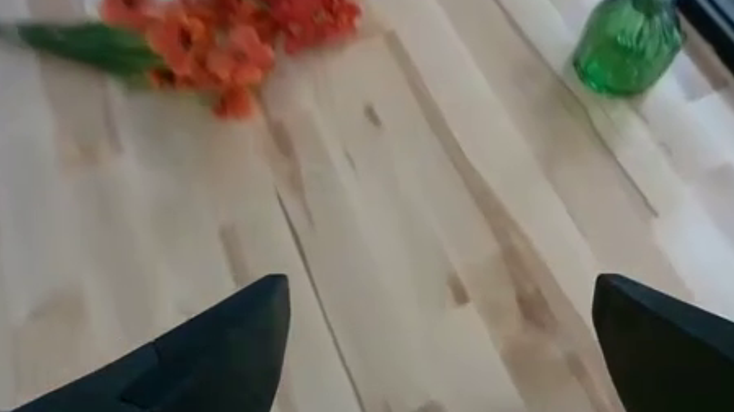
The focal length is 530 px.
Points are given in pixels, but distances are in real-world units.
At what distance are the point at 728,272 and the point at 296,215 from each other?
0.29m

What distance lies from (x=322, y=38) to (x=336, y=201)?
136 mm

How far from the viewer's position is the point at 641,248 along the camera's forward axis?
1.105ft

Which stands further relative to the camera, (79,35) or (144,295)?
(79,35)

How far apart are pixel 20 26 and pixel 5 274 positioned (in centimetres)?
20.1

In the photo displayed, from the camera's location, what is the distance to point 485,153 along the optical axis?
37.2cm

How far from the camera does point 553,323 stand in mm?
319

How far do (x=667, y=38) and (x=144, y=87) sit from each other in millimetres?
375

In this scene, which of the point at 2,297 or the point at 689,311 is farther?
the point at 2,297

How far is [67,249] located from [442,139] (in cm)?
26.0

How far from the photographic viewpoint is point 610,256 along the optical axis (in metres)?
0.34

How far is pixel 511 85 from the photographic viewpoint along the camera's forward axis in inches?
15.60

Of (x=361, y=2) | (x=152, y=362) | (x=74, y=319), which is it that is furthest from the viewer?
(x=361, y=2)

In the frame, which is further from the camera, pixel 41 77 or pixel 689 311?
pixel 41 77

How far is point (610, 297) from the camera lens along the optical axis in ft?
0.32

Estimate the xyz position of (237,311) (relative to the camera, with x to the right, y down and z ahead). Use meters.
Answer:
(-0.021, 0.017, 0.086)

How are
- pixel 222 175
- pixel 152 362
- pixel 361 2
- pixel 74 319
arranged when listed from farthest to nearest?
pixel 361 2 > pixel 222 175 > pixel 74 319 > pixel 152 362

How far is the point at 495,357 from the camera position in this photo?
1.024 feet

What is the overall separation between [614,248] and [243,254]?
242mm

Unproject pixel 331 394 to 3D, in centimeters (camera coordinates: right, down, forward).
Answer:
(-2.0, 11.0, 30.7)

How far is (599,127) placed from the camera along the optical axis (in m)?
0.38

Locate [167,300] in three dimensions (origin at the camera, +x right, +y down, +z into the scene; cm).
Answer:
(-12.3, 5.9, 33.6)

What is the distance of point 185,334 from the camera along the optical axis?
0.08 metres
